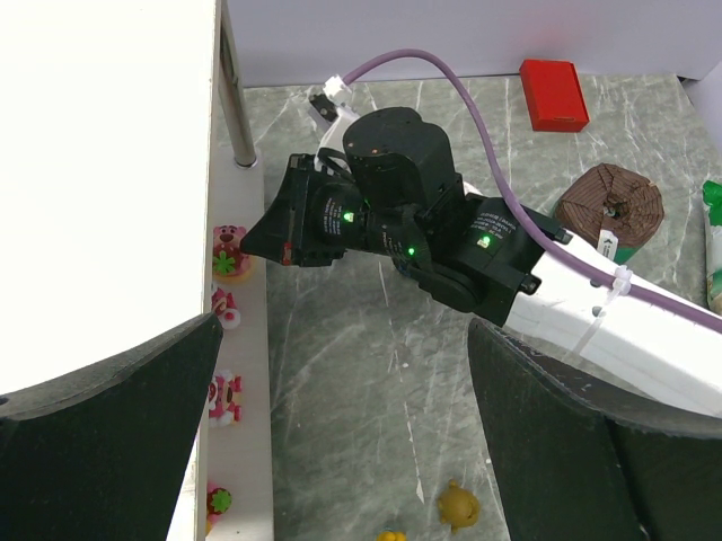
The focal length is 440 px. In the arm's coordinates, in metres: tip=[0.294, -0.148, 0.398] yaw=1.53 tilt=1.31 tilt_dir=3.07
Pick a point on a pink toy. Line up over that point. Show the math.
Pink toy: pixel (223, 307)
Where the gripper would land: (309, 429)
Gap right in the image ~ -0.095 m
Gap up in the image ~ 0.106 m
Image right, in the arm's axes = (cos(yaw), sin(yaw)) = (cos(1.53), sin(1.53)) = (0.041, 0.999)
Image up, in the arm's axes = (-sin(yaw), cos(yaw)) = (-0.999, 0.041)
Move = gap right * image right + gap up * image up = -0.095 * (0.041, 0.999) + 0.106 * (-0.999, 0.041) = (-0.110, -0.091) m
New position = tip + move = (0.294, -0.148) + (-0.110, -0.091) = (0.184, -0.239) m
Distance to move = sqrt((-0.110)**2 + (-0.091)**2) = 0.143 m
Lined up to begin with (within 0.02 m)? 0.143 >= 0.02, so no
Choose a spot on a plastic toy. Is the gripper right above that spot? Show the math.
Plastic toy: pixel (223, 389)
Where the gripper would land: (309, 429)
Gap right in the image ~ -0.082 m
Gap up in the image ~ 0.023 m
Image right, in the arm's axes = (cos(yaw), sin(yaw)) = (cos(1.53), sin(1.53)) = (0.041, 0.999)
Image up, in the arm's axes = (-sin(yaw), cos(yaw)) = (-0.999, 0.041)
Move = gap right * image right + gap up * image up = -0.082 * (0.041, 0.999) + 0.023 * (-0.999, 0.041) = (-0.026, -0.081) m
New position = tip + move = (0.294, -0.148) + (-0.026, -0.081) = (0.268, -0.229) m
Distance to move = sqrt((-0.026)**2 + (-0.081)**2) = 0.085 m
Lined up (within 0.02 m)? 0.085 >= 0.02, so no
